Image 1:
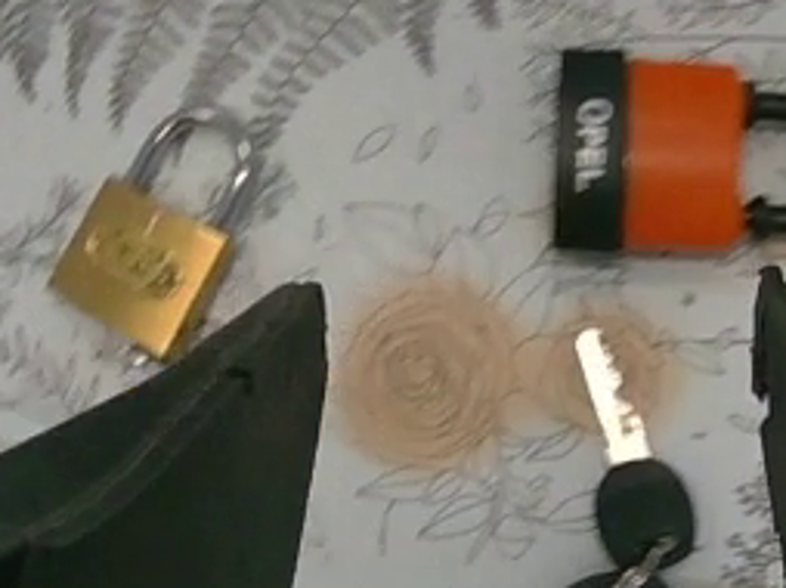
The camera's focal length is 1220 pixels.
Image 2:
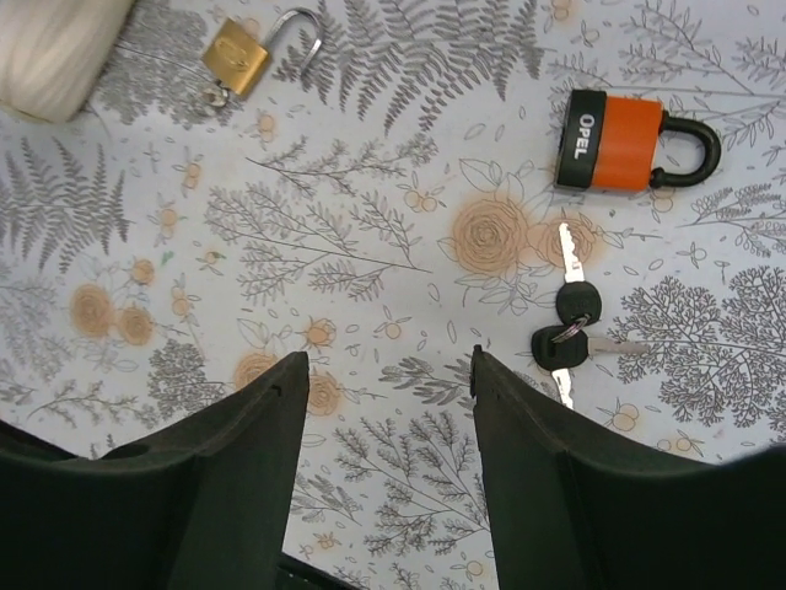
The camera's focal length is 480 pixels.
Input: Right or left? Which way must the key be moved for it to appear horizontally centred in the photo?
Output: Left.
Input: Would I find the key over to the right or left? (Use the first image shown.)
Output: Right.
